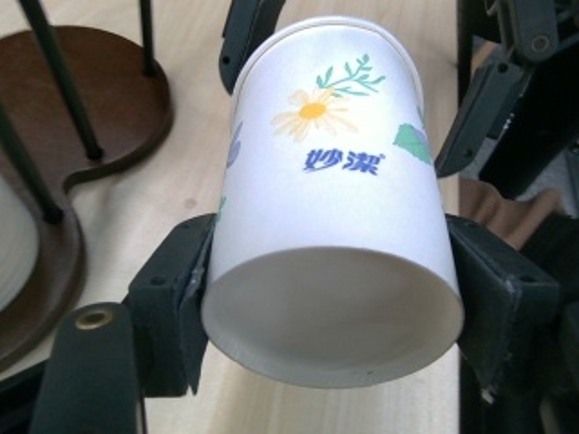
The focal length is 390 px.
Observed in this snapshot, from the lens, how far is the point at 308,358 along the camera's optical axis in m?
0.084

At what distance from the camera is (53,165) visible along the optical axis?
18.5cm

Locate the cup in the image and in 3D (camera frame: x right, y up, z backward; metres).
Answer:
(330, 181), at (0.007, 0.006, -0.069)

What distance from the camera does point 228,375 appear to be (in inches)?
6.57

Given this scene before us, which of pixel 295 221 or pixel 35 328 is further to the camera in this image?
pixel 35 328

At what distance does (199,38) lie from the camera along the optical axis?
0.873 ft

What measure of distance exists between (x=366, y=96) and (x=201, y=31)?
0.227 m

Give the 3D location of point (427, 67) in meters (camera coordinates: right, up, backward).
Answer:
(0.107, 0.115, -0.302)

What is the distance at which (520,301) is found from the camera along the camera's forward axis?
63 millimetres

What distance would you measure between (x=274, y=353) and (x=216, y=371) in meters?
0.096

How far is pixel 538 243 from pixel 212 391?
0.849 feet

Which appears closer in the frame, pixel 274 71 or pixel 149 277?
pixel 149 277

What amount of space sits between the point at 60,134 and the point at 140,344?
0.168 m

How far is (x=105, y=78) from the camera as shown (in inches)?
8.56

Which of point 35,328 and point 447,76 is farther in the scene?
point 447,76

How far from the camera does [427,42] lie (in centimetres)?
31.8

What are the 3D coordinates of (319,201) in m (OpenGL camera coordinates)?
(0.005, 0.003, -0.067)

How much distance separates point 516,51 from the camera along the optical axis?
0.119 metres
